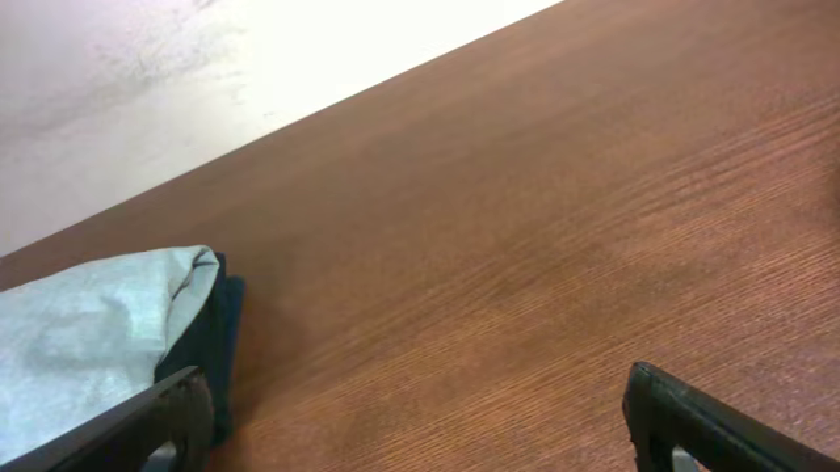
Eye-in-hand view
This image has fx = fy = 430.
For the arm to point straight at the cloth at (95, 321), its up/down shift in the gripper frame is 0.077m down.
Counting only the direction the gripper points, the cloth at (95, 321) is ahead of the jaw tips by 0.122m.
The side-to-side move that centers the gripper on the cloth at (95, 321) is 0.185m to the left.
